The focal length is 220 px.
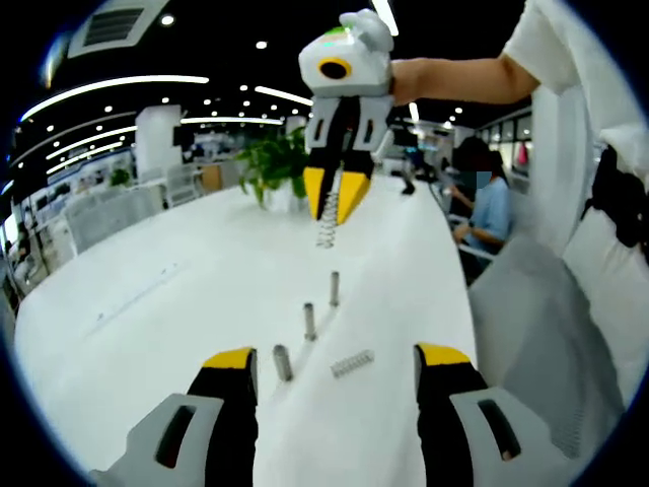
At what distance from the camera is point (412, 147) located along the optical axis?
3.834 meters

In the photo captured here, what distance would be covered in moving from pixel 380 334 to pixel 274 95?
6168 mm

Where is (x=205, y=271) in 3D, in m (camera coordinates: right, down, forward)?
(-0.262, 0.048, 0.391)

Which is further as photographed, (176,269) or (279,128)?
(279,128)

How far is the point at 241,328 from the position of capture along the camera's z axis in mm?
272

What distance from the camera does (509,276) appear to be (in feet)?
0.875

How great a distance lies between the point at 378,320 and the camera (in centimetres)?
30.0

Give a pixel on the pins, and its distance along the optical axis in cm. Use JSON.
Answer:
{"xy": [311, 321], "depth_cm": 25.2}

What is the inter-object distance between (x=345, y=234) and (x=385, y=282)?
0.223 metres

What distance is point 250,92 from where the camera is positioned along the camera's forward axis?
4137 mm

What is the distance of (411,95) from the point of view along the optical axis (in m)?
0.201

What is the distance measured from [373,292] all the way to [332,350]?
0.141m

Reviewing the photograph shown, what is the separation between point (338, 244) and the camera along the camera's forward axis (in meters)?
0.525

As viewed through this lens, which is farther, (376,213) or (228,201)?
(228,201)

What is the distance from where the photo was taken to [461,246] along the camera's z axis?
0.906m

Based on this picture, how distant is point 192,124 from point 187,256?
577.6cm

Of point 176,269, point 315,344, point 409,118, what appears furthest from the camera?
point 409,118

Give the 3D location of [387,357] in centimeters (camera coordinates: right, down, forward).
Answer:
(7.1, 13.8, 24.0)
